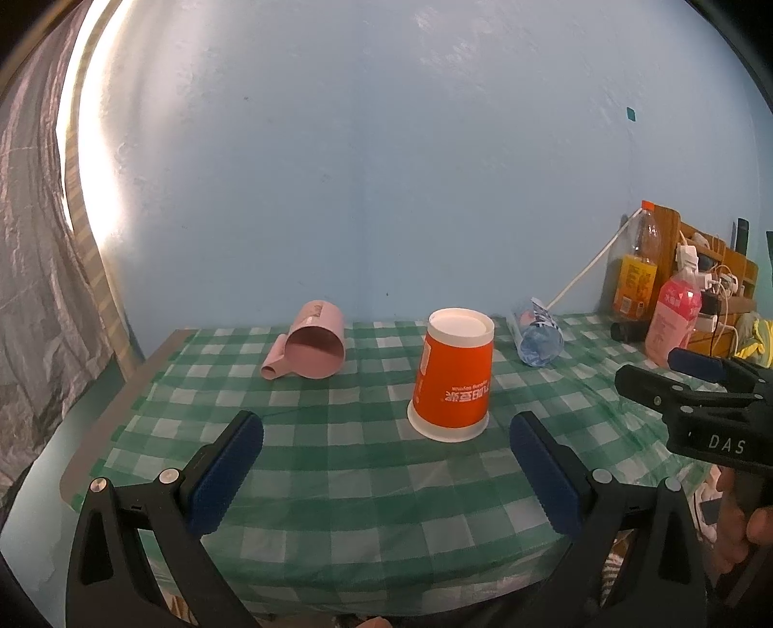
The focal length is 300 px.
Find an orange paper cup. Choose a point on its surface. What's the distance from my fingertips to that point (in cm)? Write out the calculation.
Where the fingertips would meet: at (383, 402), depth ≈ 13.1 cm
Orange paper cup: at (454, 377), depth ≈ 24.7 cm
Ahead = object depth − fingertip depth = 24.7 − 13.1 = 11.6 cm
Right of the fingertips ≈ 6.1 cm
Down from the fingertips ≈ 1.0 cm
Total distance = √(ahead² + right² + down²) = √(11.6² + 6.1² + 1.0²) = 13.1 cm
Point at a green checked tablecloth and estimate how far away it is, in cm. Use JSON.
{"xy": [338, 459], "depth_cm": 25.0}
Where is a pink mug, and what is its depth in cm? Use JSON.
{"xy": [314, 341], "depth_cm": 36.6}
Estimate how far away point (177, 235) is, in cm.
40.5
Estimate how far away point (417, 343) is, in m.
0.443
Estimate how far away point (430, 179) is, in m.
0.414
